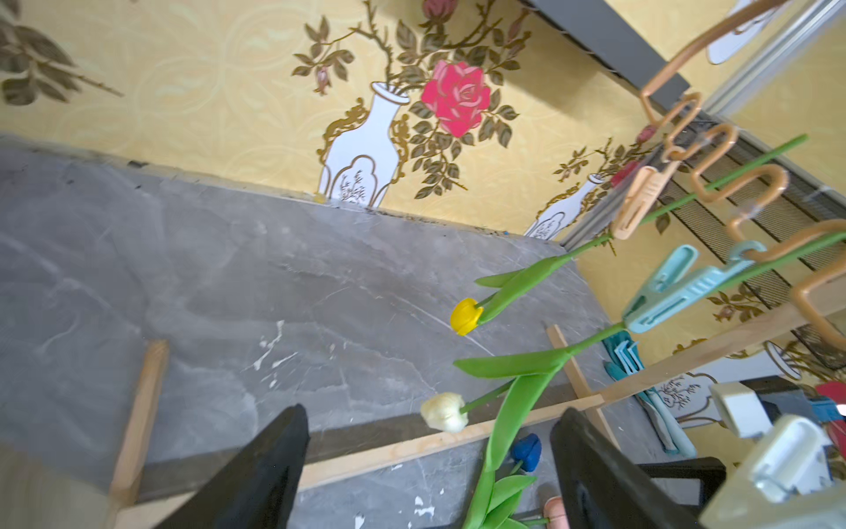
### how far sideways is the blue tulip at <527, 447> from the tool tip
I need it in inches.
5.2in right

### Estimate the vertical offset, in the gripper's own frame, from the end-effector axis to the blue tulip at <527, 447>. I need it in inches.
11.5in down

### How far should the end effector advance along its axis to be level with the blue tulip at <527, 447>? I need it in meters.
~0.175m

